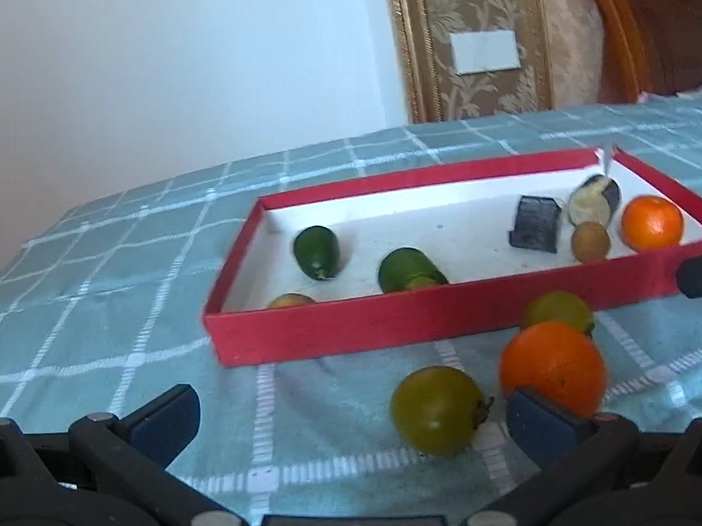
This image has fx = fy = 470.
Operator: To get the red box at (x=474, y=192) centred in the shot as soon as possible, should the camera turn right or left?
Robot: right
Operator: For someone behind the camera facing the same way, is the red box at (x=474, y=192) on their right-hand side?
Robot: yes
